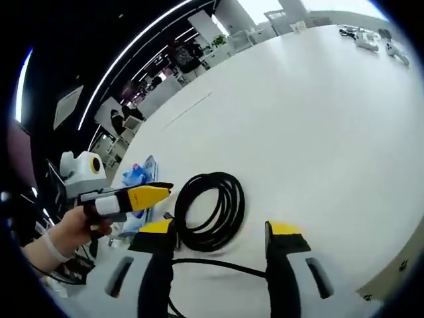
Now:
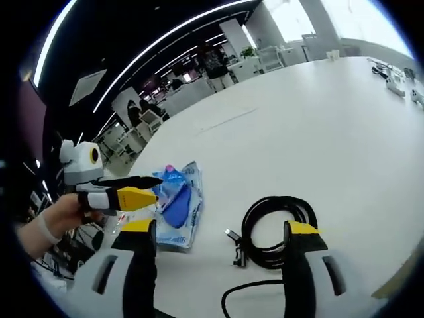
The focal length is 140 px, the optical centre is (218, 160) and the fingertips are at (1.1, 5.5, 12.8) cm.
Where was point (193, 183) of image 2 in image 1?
[151, 175]
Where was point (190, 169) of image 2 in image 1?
[149, 163]
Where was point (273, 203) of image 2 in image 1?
[204, 181]
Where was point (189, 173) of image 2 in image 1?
[149, 167]
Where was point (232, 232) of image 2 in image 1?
[167, 213]
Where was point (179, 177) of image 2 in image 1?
[141, 172]
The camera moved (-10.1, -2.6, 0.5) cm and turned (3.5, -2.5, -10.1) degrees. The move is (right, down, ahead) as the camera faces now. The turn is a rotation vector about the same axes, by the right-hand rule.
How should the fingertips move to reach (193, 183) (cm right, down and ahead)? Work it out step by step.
In image 1: (151, 175)
Lens distortion: too large to triangulate
Depth by eye: about 32.1 cm
Right of the camera: about -6.0 cm
Down from the camera: about 5.2 cm
Offset = (right, down, depth) - fingertips = (-6.0, 5.2, 32.1) - (1.1, 5.5, 12.8) = (-7.1, -0.3, 19.3) cm
Between the fingers? no
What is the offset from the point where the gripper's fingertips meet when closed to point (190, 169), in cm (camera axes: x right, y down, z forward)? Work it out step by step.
In image 1: (149, 163)
Lens distortion: too large to triangulate
Depth by eye: about 34.8 cm
Right of the camera: about -7.1 cm
Down from the camera: about 2.3 cm
Offset = (right, down, depth) - fingertips = (-7.1, 2.3, 34.8) - (1.1, 5.5, 12.8) = (-8.2, -3.2, 22.0) cm
Between the fingers? no
